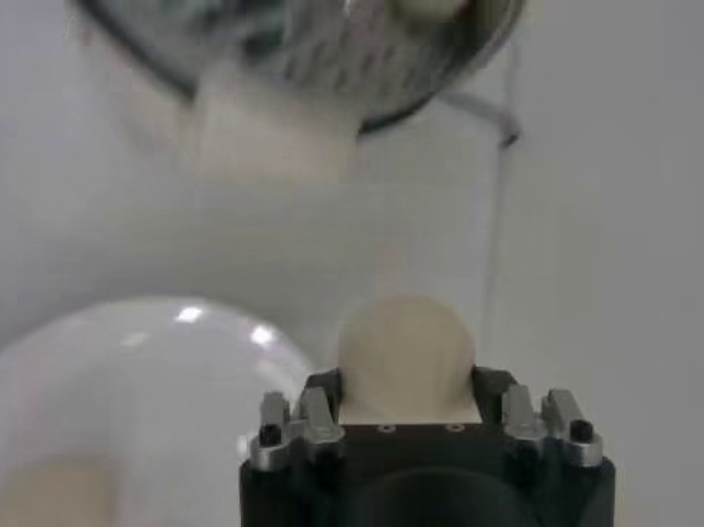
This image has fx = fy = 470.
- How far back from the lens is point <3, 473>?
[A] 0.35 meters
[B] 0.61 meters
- A
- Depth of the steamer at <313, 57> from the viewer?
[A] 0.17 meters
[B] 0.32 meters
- B
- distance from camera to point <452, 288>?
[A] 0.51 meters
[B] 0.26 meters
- A
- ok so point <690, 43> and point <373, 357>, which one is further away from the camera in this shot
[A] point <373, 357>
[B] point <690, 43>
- B
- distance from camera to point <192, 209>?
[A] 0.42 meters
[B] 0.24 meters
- A
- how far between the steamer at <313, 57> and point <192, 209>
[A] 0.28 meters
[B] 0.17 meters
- B
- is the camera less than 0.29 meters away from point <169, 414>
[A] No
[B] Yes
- A
